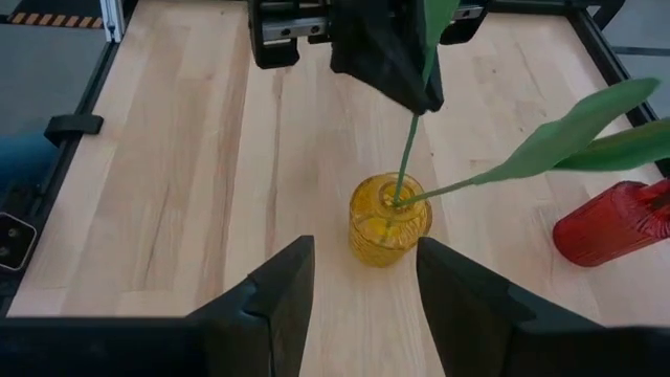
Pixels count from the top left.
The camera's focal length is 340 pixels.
After mirroring the image left-to-right, would the green stalk located at x=429, y=53 sit to the right or left of the red vase located at x=620, y=223? Right.
If the gripper moves right in the camera's view, relative to the green stalk located at x=429, y=53 is it heading away from it or toward it? Toward it.
If tape were laid horizontally from the left edge of the picture, which would it reach using less tape, the yellow vase located at x=387, y=226 or the red vase located at x=620, y=223? The yellow vase.
Would the green stalk located at x=429, y=53 have a bigger row number than the yellow vase located at x=387, y=226 in an image array where row 0 is the top? No.
